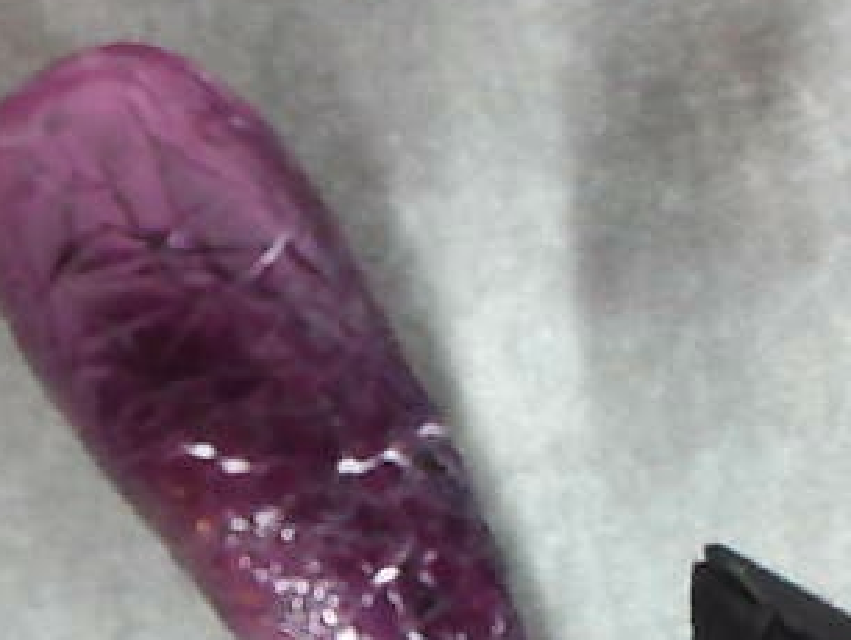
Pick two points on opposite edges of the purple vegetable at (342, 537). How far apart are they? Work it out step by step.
Actual size ≈ 3.4 cm
Opposite edges: (220, 615), (460, 464)
Apparent size = √((460 - 220)² + (615 - 464)²) = 284 px
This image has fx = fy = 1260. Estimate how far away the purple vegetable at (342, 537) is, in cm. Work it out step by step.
Depth = focal length × actual size / apparent size = 1260 × 3.4 / 284 = 15.1 cm
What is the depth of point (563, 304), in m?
0.18
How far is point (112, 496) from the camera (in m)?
0.17
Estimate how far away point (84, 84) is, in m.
0.14
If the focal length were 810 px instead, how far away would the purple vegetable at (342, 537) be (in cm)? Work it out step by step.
Depth = focal length × actual size / apparent size = 810 × 3.4 / 284 = 9.7 cm
